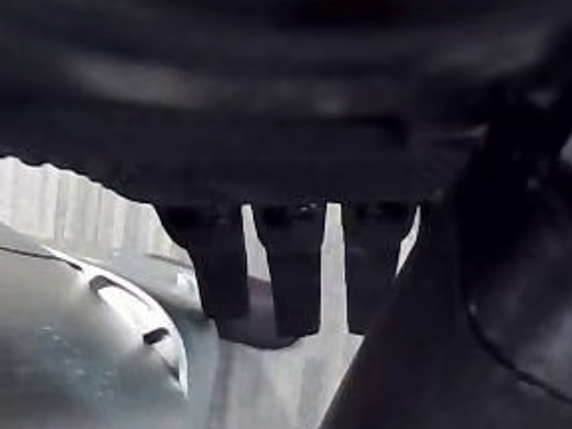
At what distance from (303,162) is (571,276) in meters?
0.04

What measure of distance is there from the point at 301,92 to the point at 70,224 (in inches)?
27.02

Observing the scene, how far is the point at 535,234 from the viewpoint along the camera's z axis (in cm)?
5.3

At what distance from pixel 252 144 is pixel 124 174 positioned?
2.0 cm

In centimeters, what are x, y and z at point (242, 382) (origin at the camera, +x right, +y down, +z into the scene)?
(-4.9, 18.3, 65.3)

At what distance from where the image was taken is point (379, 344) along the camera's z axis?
0.221 feet

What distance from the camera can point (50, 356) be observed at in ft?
0.44

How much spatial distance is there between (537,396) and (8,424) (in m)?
0.09

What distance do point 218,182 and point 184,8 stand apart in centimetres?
3.1

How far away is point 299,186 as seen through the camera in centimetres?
8.3

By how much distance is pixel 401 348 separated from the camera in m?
0.06

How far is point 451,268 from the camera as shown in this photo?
0.06 metres

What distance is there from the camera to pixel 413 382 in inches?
2.41

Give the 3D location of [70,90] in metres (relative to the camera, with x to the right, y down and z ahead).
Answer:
(-0.021, -0.012, 0.068)

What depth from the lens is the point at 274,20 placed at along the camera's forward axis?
0.06 m

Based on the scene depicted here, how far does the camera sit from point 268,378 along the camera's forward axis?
25.47 inches

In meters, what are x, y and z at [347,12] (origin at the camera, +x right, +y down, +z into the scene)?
(0.005, -0.017, 0.055)

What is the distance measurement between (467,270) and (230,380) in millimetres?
628
